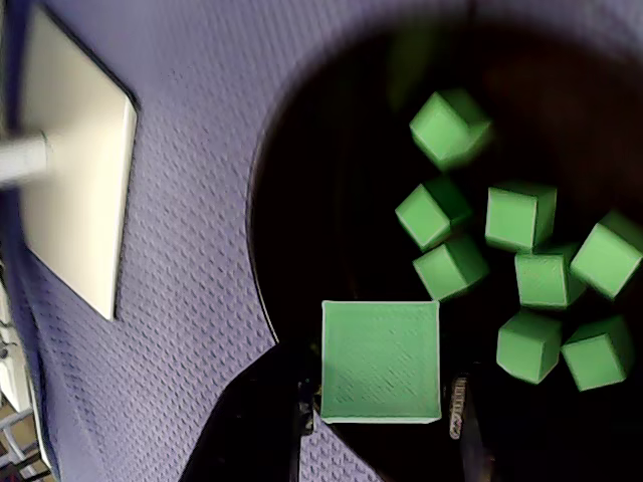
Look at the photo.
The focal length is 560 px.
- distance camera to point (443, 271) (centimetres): 21.9
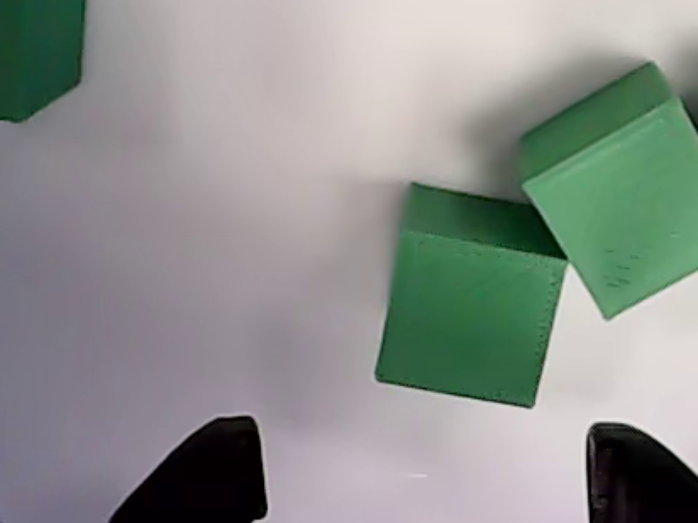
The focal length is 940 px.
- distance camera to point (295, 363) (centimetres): 13.7
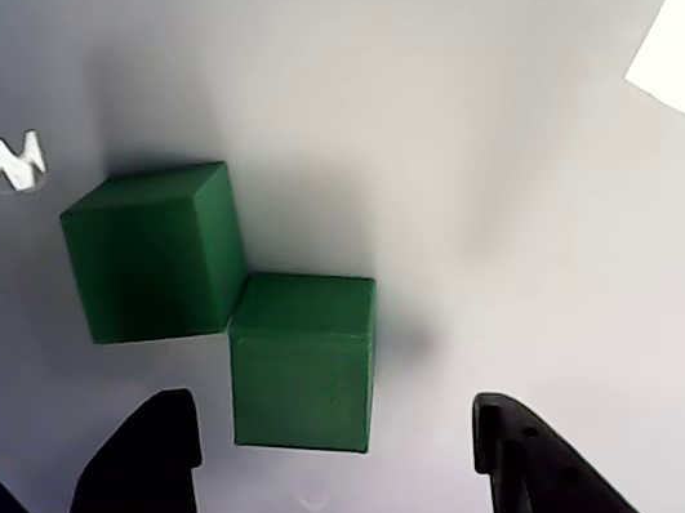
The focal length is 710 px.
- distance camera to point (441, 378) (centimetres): 11.5
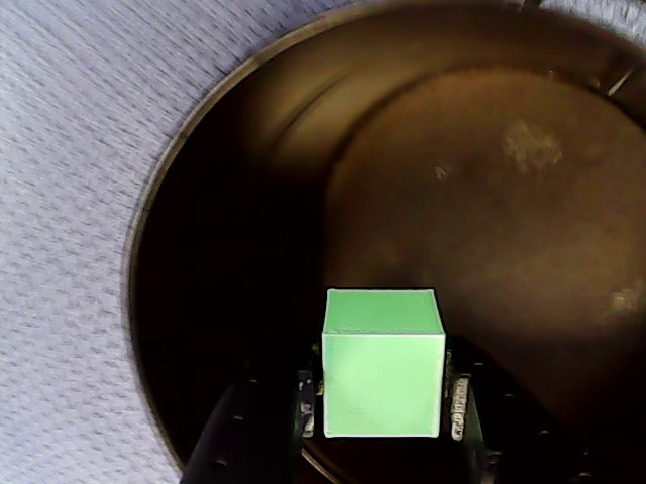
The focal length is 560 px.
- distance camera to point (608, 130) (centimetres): 16.8
